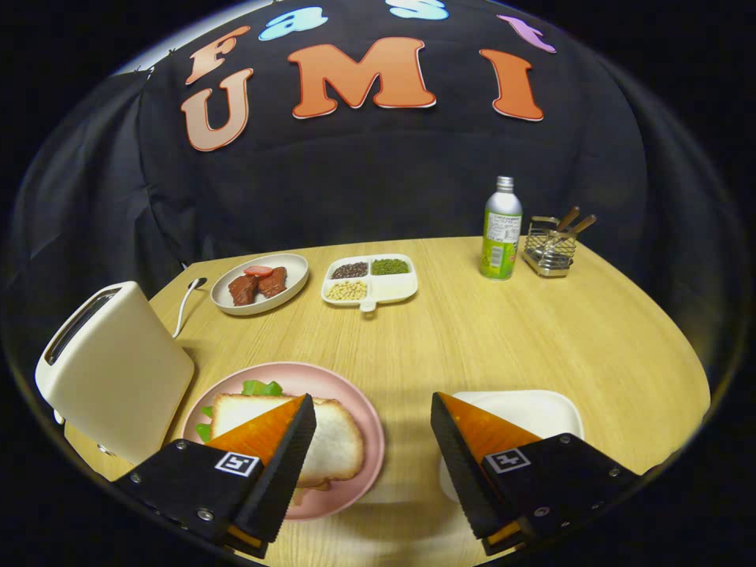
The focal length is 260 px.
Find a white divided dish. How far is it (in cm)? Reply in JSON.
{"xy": [370, 279], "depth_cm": 45.7}
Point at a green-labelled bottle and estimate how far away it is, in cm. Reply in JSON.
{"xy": [502, 228], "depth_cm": 37.1}
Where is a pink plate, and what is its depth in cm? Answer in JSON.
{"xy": [367, 417], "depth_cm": 21.2}
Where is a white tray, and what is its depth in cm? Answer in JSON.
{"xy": [539, 409], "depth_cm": 19.0}
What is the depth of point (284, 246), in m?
0.79
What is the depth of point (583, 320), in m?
0.31
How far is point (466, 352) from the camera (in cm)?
30.2
